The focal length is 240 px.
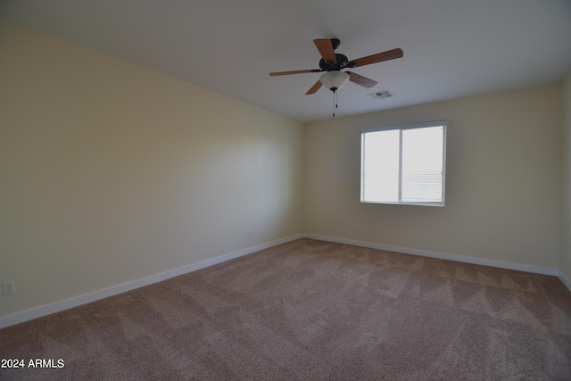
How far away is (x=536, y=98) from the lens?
3441mm

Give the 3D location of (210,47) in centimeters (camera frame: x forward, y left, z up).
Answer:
(252, 78, 148)

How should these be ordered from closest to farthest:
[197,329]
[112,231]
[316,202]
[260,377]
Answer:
[260,377]
[197,329]
[112,231]
[316,202]

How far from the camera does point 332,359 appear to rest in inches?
69.4

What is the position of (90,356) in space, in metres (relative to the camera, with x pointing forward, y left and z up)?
(1.77, 1.43, -1.21)

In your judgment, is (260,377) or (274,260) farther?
(274,260)

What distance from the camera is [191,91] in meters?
3.46

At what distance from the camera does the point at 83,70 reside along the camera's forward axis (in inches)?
98.8

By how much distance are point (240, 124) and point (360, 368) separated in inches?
146

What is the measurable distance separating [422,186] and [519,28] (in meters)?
2.59

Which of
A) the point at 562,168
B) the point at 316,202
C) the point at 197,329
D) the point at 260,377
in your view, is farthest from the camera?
the point at 316,202

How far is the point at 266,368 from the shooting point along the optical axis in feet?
5.47

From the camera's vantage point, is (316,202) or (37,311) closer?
(37,311)

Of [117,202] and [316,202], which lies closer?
[117,202]

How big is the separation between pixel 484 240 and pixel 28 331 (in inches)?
220

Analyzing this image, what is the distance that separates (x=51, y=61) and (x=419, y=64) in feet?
12.6

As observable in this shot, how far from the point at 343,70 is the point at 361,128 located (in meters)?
2.43

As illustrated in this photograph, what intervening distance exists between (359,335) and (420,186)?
125 inches

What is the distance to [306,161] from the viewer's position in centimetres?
573

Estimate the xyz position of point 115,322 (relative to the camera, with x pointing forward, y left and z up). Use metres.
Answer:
(2.21, 1.55, -1.20)

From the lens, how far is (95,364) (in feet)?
5.57

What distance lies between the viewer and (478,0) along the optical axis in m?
1.84

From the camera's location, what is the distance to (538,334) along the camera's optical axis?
6.73ft
